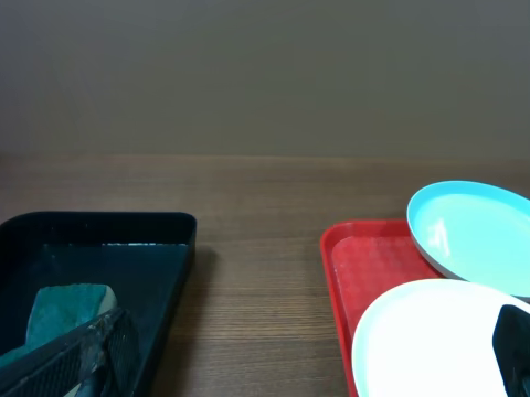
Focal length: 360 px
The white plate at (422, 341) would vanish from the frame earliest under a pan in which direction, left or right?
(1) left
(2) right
(1) left
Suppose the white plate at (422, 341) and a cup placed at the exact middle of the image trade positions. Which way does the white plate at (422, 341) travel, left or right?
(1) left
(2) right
(1) left
